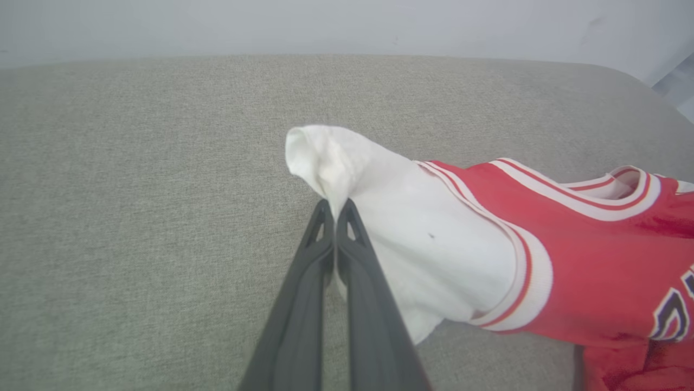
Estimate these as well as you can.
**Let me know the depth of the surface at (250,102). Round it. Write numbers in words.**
twenty-five centimetres

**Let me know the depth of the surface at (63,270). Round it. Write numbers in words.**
fifteen centimetres

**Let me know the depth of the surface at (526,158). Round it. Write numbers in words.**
twenty-five centimetres

